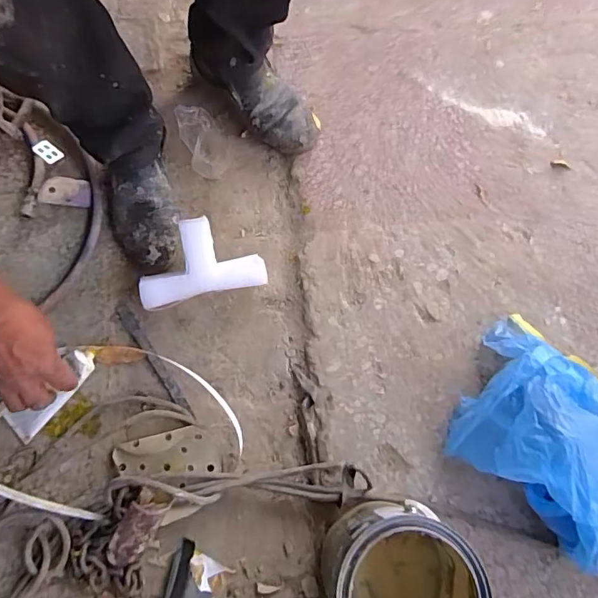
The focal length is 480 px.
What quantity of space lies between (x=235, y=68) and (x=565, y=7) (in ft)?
2.304

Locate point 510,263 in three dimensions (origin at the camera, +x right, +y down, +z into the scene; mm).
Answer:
(328, -57, 750)

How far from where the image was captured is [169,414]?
0.673 metres

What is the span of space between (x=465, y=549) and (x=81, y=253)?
0.638m

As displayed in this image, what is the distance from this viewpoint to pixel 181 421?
672mm

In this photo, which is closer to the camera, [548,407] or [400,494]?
[548,407]

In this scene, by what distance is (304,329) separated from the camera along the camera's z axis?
0.713 m

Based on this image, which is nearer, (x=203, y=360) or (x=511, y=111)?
(x=203, y=360)

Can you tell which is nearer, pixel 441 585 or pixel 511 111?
pixel 441 585

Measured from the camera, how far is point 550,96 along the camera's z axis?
86.8cm

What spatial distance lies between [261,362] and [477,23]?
77.8 cm

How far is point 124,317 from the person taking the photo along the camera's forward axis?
708 millimetres

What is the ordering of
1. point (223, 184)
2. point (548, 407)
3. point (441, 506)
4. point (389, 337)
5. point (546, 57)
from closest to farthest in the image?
point (548, 407), point (441, 506), point (389, 337), point (223, 184), point (546, 57)

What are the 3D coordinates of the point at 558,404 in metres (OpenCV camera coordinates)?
(0.299, 0.120, 0.566)

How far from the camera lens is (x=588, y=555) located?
54.7 centimetres

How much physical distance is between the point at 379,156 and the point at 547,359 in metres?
0.416

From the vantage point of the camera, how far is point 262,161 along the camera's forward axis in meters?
0.804

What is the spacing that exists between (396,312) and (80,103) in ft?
1.668

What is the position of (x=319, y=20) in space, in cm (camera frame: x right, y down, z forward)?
(3.8, -53.5, 88.8)

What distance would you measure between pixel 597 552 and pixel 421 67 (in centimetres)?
77.8

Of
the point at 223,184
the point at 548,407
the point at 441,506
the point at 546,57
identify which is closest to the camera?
the point at 548,407

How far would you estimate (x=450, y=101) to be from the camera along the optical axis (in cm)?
85.4

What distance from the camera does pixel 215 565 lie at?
61.7 centimetres
